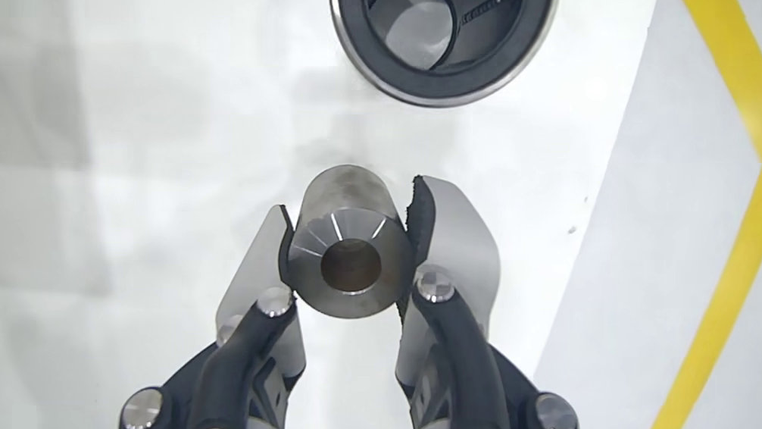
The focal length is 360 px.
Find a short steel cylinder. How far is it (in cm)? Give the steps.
Location: (349, 260)
Edges: (292, 241), (408, 241)
Apparent span = 408 - 292 = 116 px
Real span ≈ 3.2 cm
Distance = focal length × real span / apparent span = 360 × 3.2 / 116 = 9.9 cm
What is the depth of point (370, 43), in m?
0.080
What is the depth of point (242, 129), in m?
0.157
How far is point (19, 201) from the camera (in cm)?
17.1
